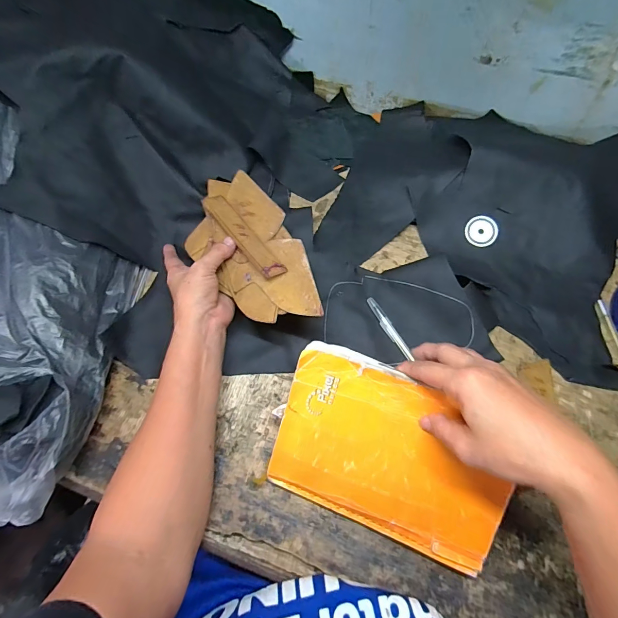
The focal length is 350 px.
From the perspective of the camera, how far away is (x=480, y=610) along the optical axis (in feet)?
1.018

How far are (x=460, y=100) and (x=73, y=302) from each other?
0.580 metres

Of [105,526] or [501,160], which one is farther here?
[501,160]

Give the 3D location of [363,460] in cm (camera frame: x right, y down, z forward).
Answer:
(4.8, 13.3, 31.2)

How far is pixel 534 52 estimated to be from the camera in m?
0.437

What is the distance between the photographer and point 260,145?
49.8cm

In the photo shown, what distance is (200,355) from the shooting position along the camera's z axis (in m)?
0.343

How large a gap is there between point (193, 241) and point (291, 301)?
152mm

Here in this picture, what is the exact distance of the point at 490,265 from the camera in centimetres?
45.3

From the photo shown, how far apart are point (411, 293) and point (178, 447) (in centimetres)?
29.5

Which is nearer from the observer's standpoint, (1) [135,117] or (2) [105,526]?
(2) [105,526]

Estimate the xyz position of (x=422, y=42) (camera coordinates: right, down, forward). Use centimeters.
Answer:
(15.5, -36.6, 47.2)

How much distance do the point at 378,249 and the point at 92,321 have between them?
0.347 meters

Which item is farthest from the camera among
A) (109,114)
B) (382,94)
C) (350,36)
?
(382,94)

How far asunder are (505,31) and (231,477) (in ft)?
2.006

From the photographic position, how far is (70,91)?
1.292ft

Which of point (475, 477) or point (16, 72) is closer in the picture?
point (475, 477)

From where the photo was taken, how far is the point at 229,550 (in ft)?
1.091

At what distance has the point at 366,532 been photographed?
13.17 inches

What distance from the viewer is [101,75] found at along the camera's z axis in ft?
1.324

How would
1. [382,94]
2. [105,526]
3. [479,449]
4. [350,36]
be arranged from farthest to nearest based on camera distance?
[382,94] → [350,36] → [105,526] → [479,449]

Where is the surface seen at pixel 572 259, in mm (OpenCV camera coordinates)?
(333, -63, 438)

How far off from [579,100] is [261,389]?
1.841 feet
